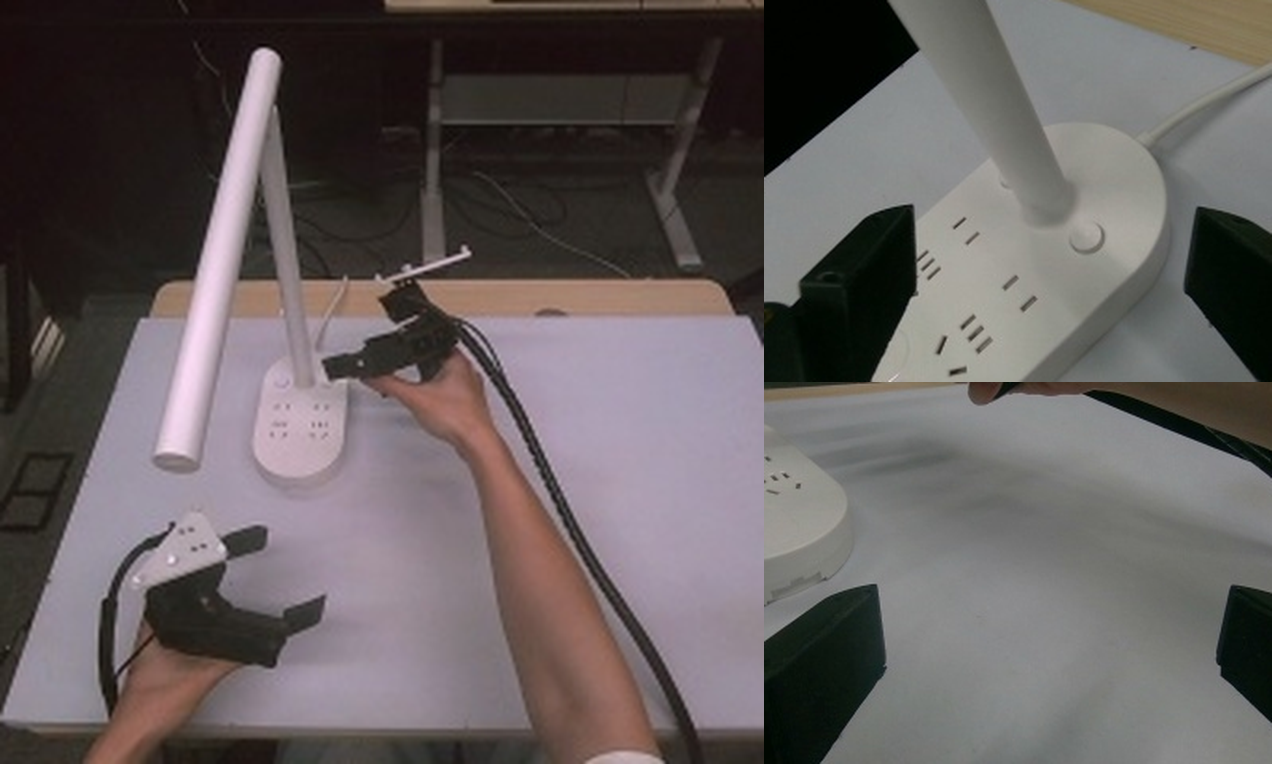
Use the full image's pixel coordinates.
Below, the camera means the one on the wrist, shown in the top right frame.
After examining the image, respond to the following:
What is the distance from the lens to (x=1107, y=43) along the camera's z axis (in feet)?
0.919

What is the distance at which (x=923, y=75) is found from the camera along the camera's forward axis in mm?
336

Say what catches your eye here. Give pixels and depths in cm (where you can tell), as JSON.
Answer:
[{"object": "round button", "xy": [1088, 235], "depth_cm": 16.7}, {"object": "white cord", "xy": [1268, 67]}, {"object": "white stem", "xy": [989, 79], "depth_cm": 11.7}]

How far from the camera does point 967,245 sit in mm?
188

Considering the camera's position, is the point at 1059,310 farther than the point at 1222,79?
No

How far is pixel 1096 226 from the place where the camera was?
16.8 centimetres

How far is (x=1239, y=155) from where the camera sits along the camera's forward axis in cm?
19.8

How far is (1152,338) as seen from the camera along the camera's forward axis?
16.7cm

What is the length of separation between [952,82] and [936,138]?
0.174 metres

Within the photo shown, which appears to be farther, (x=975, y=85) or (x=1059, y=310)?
(x=1059, y=310)

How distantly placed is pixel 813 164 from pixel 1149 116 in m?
0.258

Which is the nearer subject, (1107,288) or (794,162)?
(1107,288)

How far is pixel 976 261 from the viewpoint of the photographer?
18.2 cm

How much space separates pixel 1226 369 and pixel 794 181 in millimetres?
317

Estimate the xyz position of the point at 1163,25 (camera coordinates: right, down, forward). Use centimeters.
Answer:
(10.7, -12.3, 30.3)

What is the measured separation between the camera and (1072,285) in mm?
160

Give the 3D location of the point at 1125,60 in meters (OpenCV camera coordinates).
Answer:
(0.070, -0.084, 0.265)

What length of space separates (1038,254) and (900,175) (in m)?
0.143
